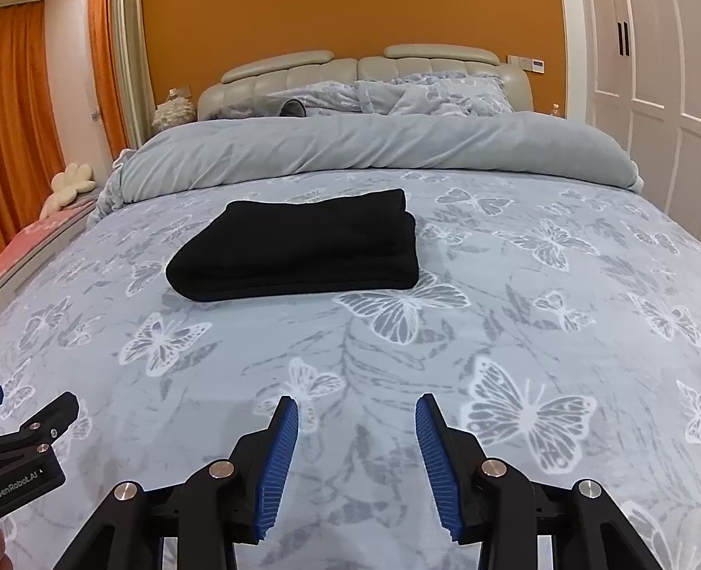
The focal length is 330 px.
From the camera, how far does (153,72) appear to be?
1.738 metres

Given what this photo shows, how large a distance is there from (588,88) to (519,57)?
20.75 inches

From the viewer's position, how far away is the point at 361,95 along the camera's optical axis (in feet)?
3.831

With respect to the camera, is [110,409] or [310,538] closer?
[310,538]

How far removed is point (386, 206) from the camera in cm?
41.6

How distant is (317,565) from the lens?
142mm

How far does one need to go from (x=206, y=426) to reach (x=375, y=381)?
0.473 feet

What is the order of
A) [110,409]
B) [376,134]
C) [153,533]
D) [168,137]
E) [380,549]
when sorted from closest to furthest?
[153,533]
[380,549]
[110,409]
[376,134]
[168,137]

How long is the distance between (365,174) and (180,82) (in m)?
1.921

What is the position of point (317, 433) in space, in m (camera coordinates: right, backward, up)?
(-0.025, -0.224, -0.106)

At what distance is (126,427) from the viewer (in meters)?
0.234

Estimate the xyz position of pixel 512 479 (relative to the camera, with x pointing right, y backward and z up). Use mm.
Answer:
(40, -64, -46)

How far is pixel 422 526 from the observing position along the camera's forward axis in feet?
0.517

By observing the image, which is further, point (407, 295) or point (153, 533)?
point (407, 295)

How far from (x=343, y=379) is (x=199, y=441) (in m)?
0.129

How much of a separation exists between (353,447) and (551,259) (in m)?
0.363

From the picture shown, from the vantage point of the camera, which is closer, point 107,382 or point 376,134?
point 107,382

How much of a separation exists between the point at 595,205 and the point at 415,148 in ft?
1.505

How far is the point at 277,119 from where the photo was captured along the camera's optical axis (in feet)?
3.336

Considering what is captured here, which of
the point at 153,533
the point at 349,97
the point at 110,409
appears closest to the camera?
the point at 153,533

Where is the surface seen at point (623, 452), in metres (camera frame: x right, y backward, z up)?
(0.206, -0.163, -0.118)

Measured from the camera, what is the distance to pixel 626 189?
2.303 ft

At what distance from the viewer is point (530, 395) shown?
0.227m
